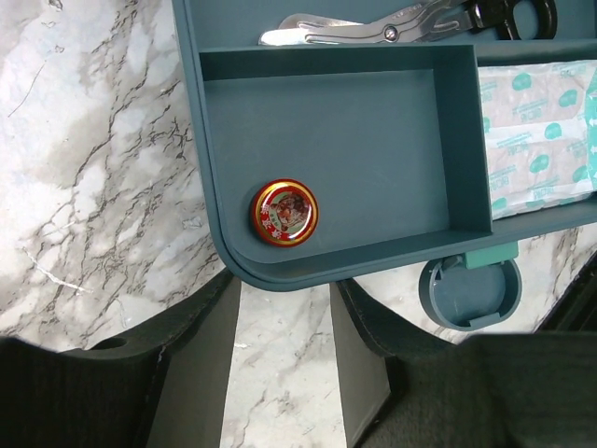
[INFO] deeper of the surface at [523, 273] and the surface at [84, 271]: The surface at [523, 273].
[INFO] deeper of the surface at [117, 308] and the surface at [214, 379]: The surface at [117, 308].
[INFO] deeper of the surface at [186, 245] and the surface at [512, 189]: The surface at [186, 245].
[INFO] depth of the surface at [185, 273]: 233 millimetres.
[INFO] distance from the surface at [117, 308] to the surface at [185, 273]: 45 millimetres.
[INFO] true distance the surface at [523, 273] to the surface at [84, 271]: 339 millimetres.
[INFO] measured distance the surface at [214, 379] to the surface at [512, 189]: 155 millimetres.
